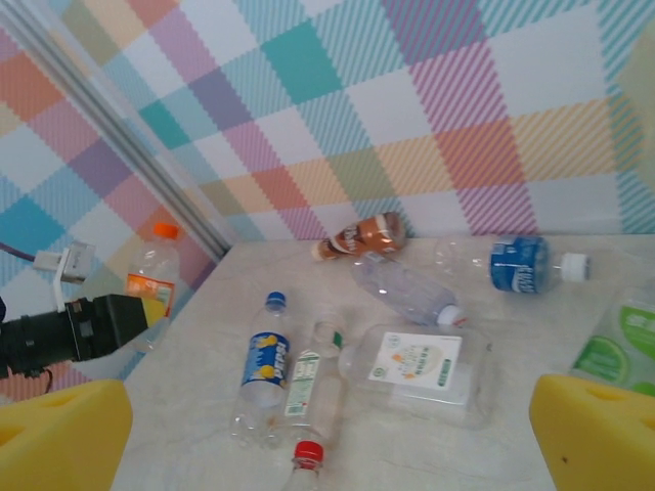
If the image is given a quarter turn counterclockwise, would the white label at (415,369) end up above or below the green-labelled bottle at (614,349)?
Below.
If I nudge the green-labelled bottle at (614,349) away from the white label at (415,369), which way does it travel in the photo, right or left?
Right.
